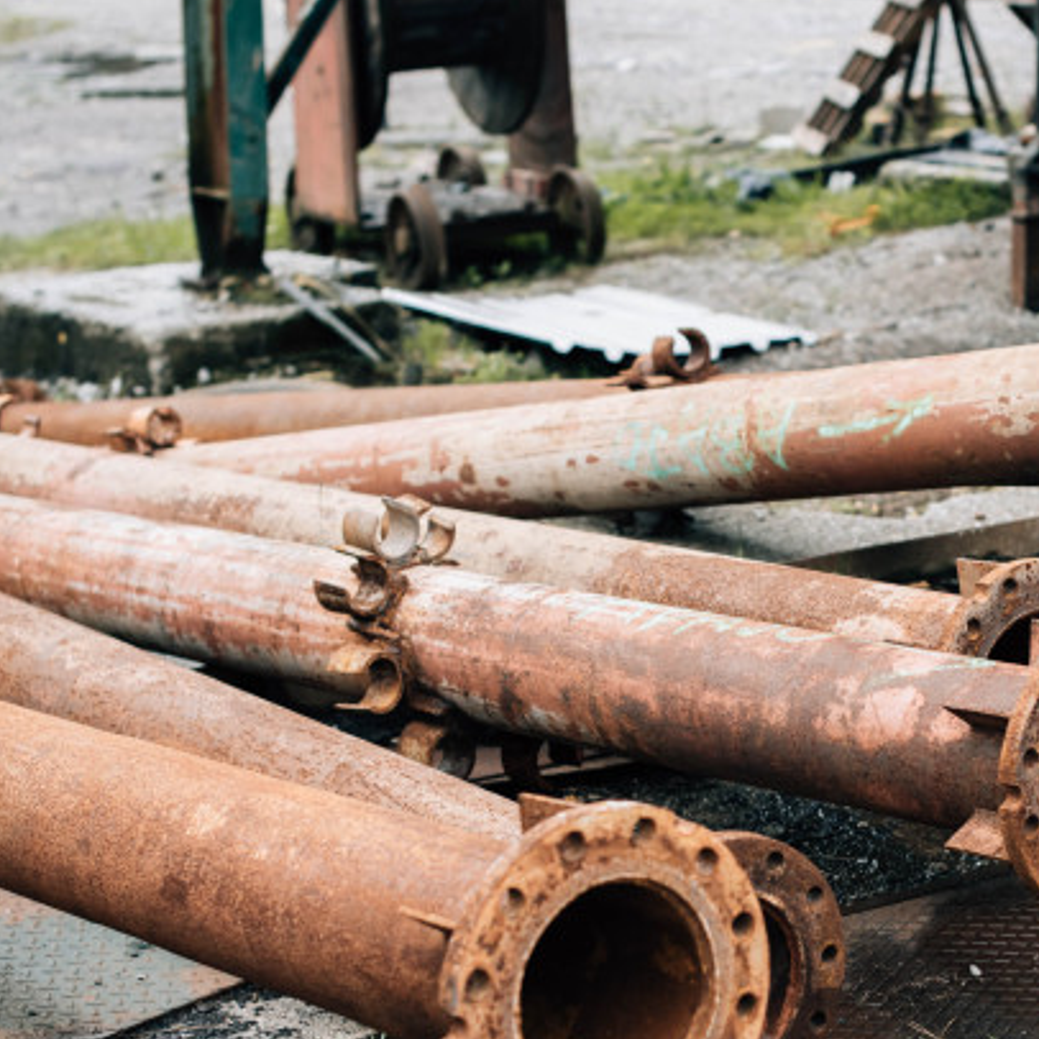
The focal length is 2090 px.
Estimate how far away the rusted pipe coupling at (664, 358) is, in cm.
528.5
